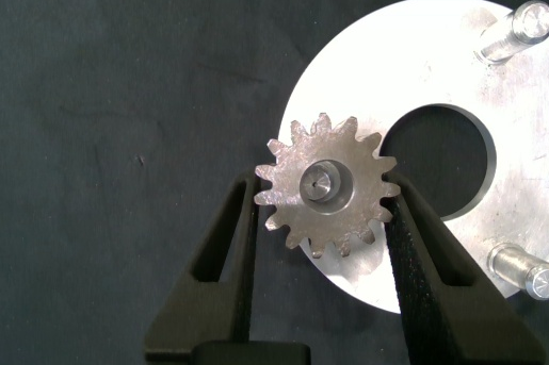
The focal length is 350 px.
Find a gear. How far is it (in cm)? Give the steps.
Pixel: (330, 210)
Opposite edges: (321, 114), (330, 241)
Span in pixels = √((330 − 321)² + (241 − 114)²) = 127 px
Real span ≈ 3.9 cm
Distance from the camera = focal length × real span / span in pixels = 350 × 3.9 / 127 = 10.7 cm
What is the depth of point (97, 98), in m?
0.15
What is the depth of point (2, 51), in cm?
14.9
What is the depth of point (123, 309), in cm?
16.3
